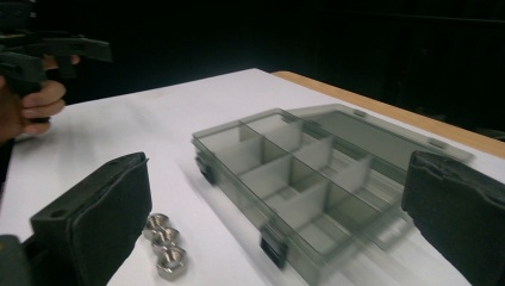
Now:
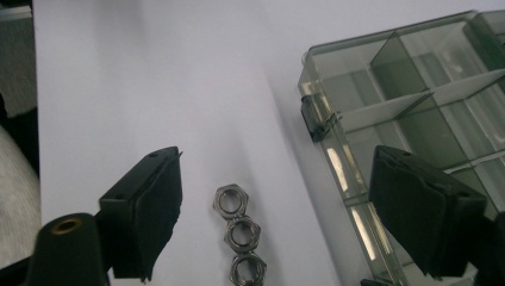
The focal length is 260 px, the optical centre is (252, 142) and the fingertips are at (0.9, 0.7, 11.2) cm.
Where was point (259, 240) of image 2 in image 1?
[179, 238]
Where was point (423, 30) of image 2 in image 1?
[257, 119]
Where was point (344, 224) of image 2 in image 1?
[242, 221]
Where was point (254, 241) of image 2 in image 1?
[175, 236]
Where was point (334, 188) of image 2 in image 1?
[231, 205]
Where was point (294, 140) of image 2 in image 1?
[200, 189]
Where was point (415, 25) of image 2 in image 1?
[250, 117]
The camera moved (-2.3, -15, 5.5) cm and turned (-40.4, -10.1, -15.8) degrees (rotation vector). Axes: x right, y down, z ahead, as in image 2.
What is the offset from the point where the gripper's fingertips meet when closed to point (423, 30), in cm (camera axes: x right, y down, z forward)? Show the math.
In image 1: (257, 119)
Lens distortion: small
With the camera's turn undone = (257, 119) rotated by (40.4, 10.1, 15.8) degrees = (360, -111)
Parallax in y = -111 − 30 = -141 px
Pixels from centre = -111 − 142 = -253 px
Depth = (focal length × move down − pixels from centre × move ahead) / parallax = (260 × (-15) − (-253) × 5.5) / (-141) = (-3900 − (-1391.5)) / (-141) = -2508.5 / (-141) = 17.8 cm
Right of the camera ≈ 11.9 cm
Down from the camera ≈ -7.8 cm
From the fingertips = (right, down, depth) − fingertips = (11.9, -7.8, 17.8) − (0.9, 0.7, 11.2) = (11.0, -8.5, 6.6) cm
Between the fingers? no
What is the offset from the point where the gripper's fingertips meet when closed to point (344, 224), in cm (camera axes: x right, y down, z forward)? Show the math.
In image 1: (242, 221)
Lens distortion: small
With the camera's turn undone = (242, 221) rotated by (40.4, 10.1, 15.8) degrees = (295, 32)
Parallax in y = 32 − 224 = -192 px
Pixels from centre = 32 − 142 = -110 px
Depth = (focal length × move down − pixels from centre × move ahead) / parallax = (260 × (-15) − (-110) × 5.5) / (-192) = (-3900 − (-605)) / (-192) = -3295 / (-192) = 17.2 cm
Right of the camera = (x − centre x) × depth / focal length = (344 − 252) × 17.2 / 260 = 6.1 cm
Down from the camera = (y − centre y) × depth / focal length = (224 − 142) × 17.2 / 260 = 5.4 cm
From the fingertips = (right, down, depth) − fingertips = (6.1, 5.4, 17.2) − (0.9, 0.7, 11.2) = (5.2, 4.7, 6.0) cm
Between the fingers? no
